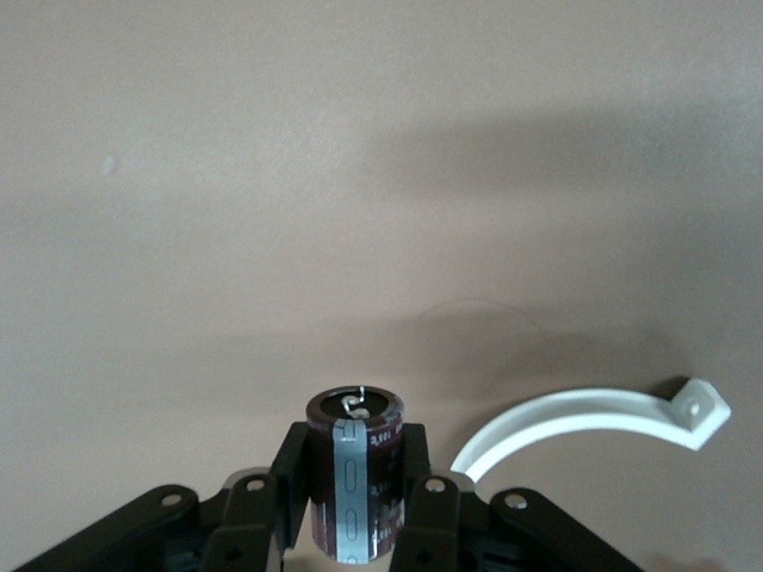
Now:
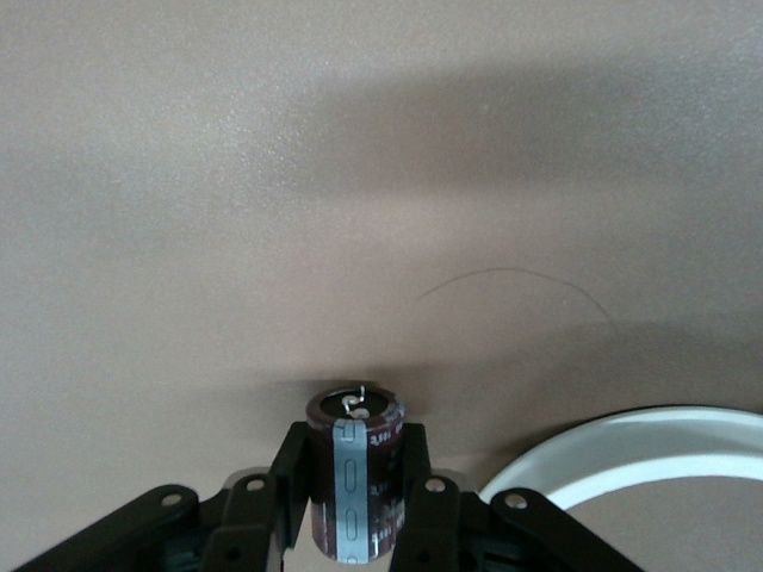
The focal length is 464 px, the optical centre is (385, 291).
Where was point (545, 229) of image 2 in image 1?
[495, 272]
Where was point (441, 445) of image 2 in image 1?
[431, 419]
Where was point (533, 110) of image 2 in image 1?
[483, 199]
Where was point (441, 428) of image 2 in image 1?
[431, 407]
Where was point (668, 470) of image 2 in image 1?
[575, 428]
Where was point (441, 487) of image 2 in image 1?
on the gripper
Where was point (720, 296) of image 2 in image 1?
[612, 315]
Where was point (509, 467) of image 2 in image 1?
[478, 434]
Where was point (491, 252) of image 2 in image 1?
[460, 287]
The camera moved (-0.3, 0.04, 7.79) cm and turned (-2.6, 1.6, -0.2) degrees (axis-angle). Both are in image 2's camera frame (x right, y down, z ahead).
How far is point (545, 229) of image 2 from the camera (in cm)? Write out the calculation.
Same point in image 1: (495, 272)
Lens distortion: small
Corrected for the turn = (495, 272) rotated by (2.6, -1.6, 0.2) degrees = (482, 251)
Shift in x = 482 - 545 = -63 px
Pixels from centre = 482 - 385 = 97 px
Depth = (focal length * move right - pixels from centre * move ahead) / shift = (464 * (-0.3) - 97 * 7.79) / (-63) = (-139.2 - 755.63) / (-63) = -894.83 / (-63) = 14.2 cm
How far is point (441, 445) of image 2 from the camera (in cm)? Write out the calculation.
Same point in image 1: (431, 419)
Lens distortion: small
Corrected for the turn = (431, 419) rotated by (2.6, -1.6, 0.2) degrees = (417, 396)
Shift in y = 396 - 445 = -49 px
Pixels from centre = 396 - 291 = 105 px
Depth = (focal length * move down - pixels from centre * move ahead) / shift = (464 * 0.04 - 105 * 7.79) / (-49) = (18.56 - 817.95) / (-49) = -799.39 / (-49) = 16.3 cm
